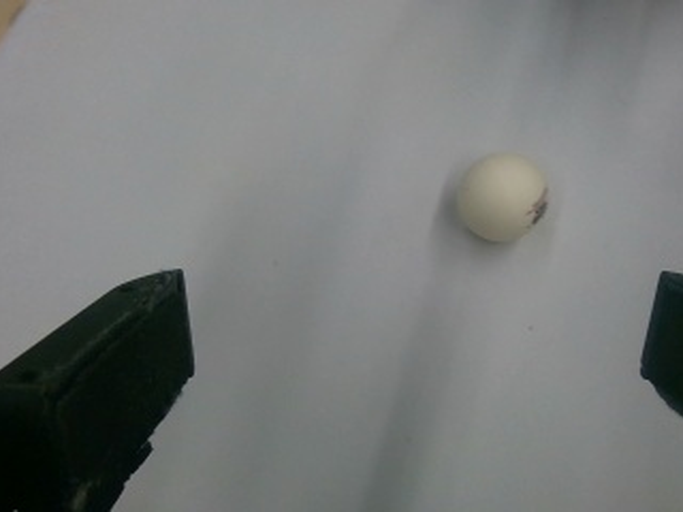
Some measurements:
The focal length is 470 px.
| the white ball physical width | 0.038 m |
| depth to the white ball | 0.197 m |
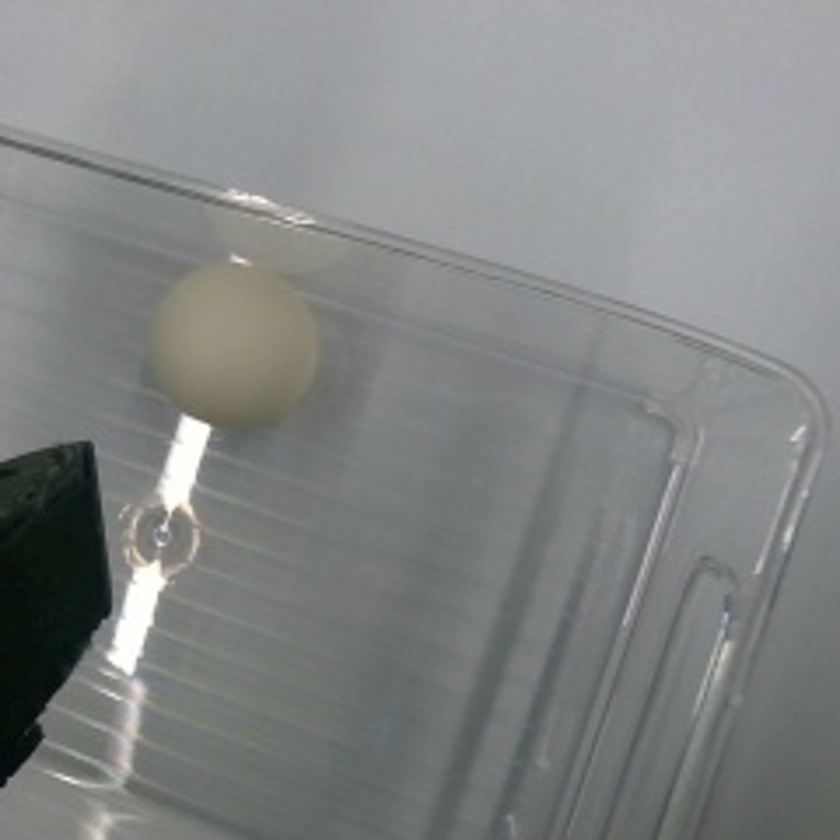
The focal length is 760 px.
| depth to the white ball at (232,323) | 0.217 m |
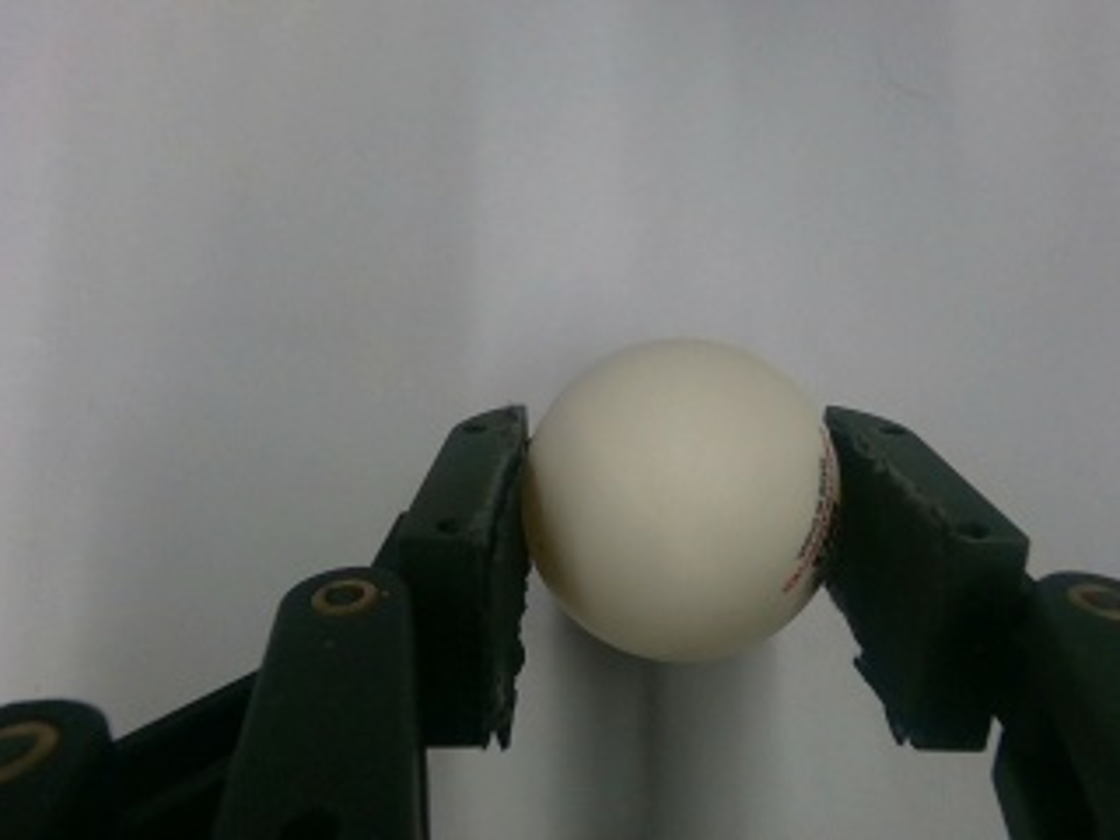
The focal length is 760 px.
| depth to the white ball | 0.072 m |
